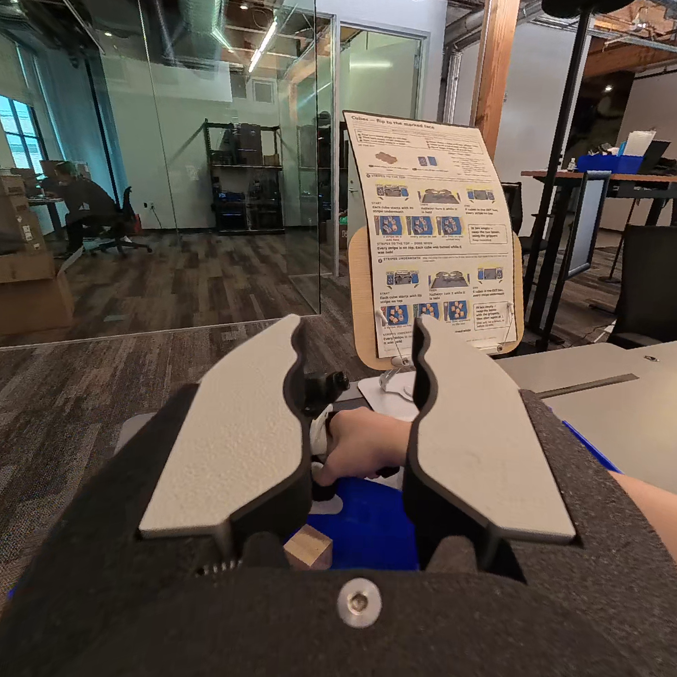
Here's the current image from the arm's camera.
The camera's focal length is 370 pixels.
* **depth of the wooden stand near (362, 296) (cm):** 59
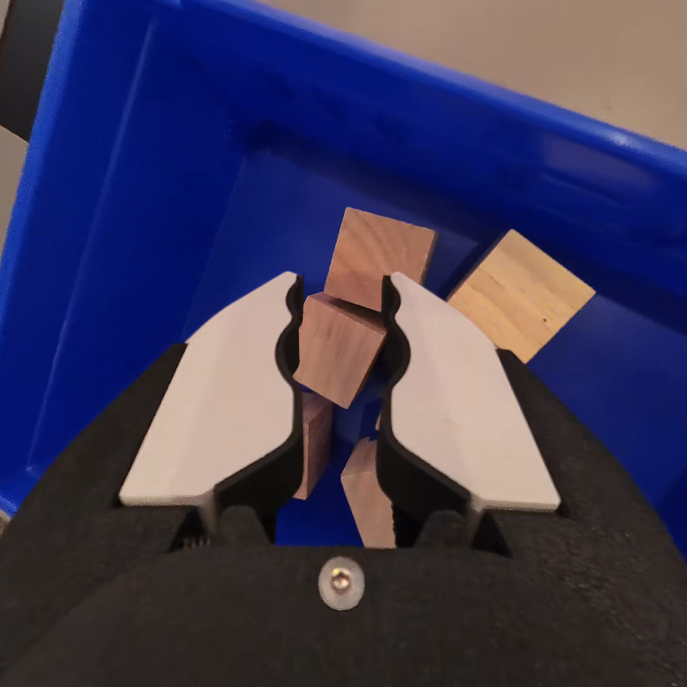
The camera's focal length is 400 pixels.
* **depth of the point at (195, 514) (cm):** 7
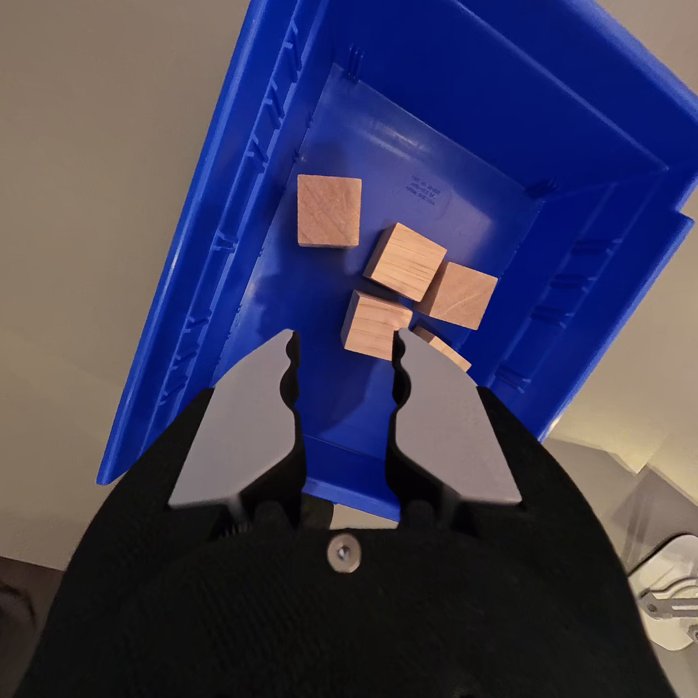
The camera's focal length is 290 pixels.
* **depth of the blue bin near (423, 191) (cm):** 22
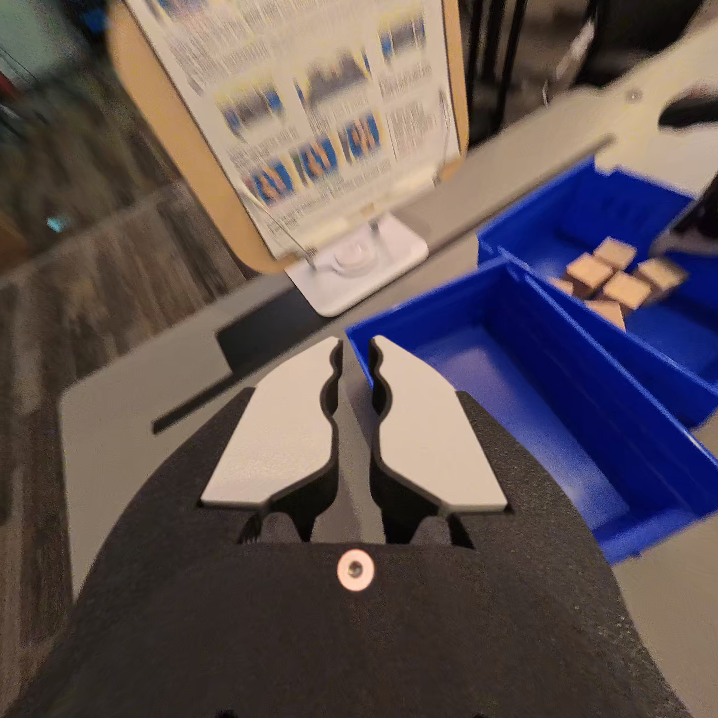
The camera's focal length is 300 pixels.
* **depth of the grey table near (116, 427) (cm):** 46
